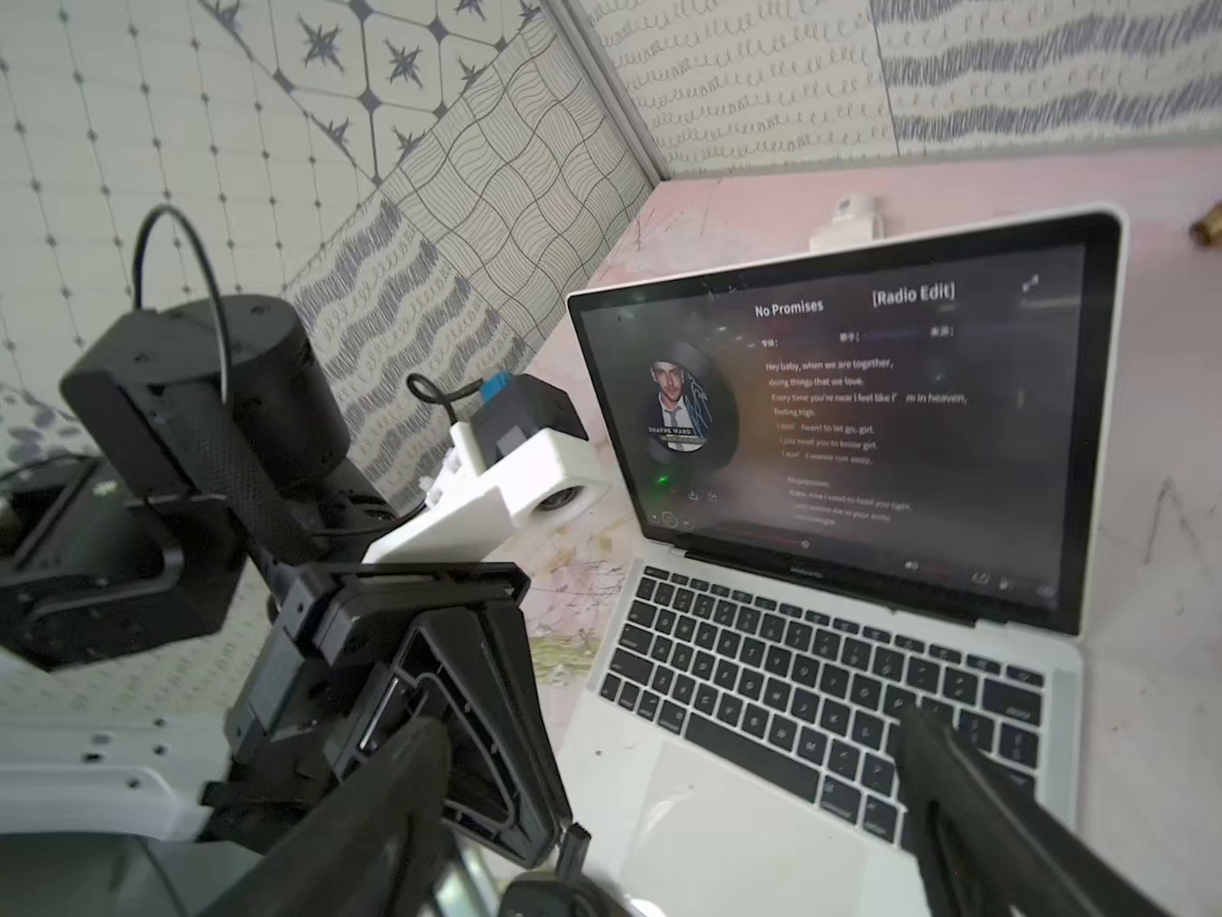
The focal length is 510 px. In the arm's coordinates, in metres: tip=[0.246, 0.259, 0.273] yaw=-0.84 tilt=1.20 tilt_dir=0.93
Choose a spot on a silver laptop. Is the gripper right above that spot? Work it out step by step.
Silver laptop: pixel (853, 406)
Spot straight below the gripper: (891, 847)
Offset right in the image ≈ 0.044 m, ignoring height (the point only appears left of the landing spot because of the viewpoint)
Offset up in the image ≈ 0.174 m
Image right, in the arm's axes = (cos(yaw), sin(yaw)) = (cos(-0.84), sin(-0.84)) = (0.667, -0.745)
Image up, in the arm's axes = (-sin(yaw), cos(yaw)) = (0.745, 0.667)
Move = offset right · image right + offset up · image up = 0.044 · (0.667, -0.745) + 0.174 · (0.745, 0.667) = (0.159, 0.083) m
Target = tip + move = (0.246, 0.259) + (0.159, 0.083) = (0.405, 0.342) m
Distance to move = √(0.159² + 0.083²) = 0.179 m
Lined up (within 0.02 m)? 0.179 ≥ 0.02, so no
